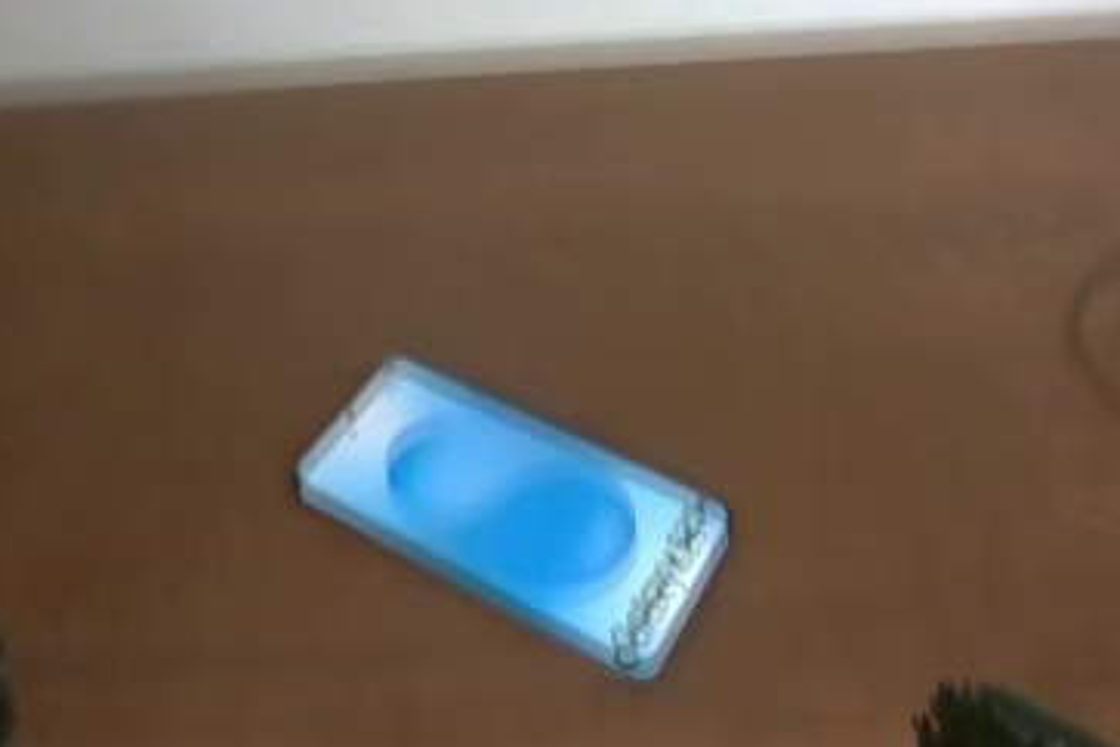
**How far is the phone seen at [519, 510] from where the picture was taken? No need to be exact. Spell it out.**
three hundred eighty-one millimetres

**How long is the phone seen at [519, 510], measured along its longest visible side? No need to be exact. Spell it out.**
one hundred sixty-two millimetres

